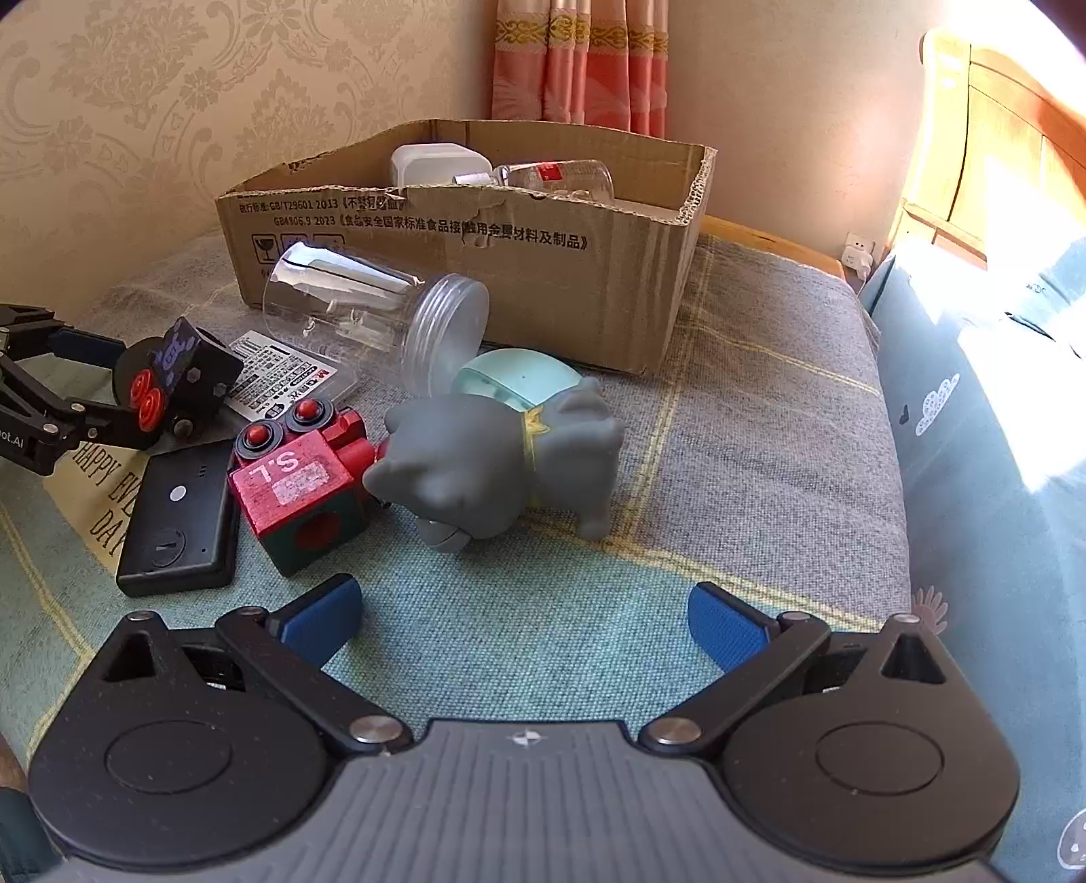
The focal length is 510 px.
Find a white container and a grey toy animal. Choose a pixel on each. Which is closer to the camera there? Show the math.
White container: pixel (416, 164), depth ≈ 29.2 cm
Grey toy animal: pixel (465, 461), depth ≈ 13.7 cm
Depths: 13.7 < 29.2
Answer: grey toy animal
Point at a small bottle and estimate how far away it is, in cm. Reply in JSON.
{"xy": [582, 179], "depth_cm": 26.2}
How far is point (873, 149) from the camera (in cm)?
88.6
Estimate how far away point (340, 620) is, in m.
0.12
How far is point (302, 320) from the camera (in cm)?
19.8
